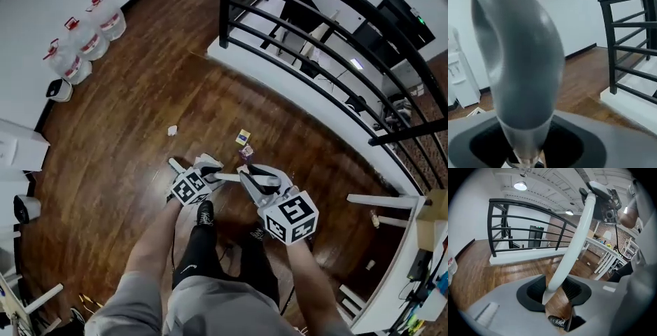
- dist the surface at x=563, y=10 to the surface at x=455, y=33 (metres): 2.0
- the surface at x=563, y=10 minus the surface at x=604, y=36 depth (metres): -0.7
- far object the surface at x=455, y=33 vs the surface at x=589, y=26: surface at x=589, y=26
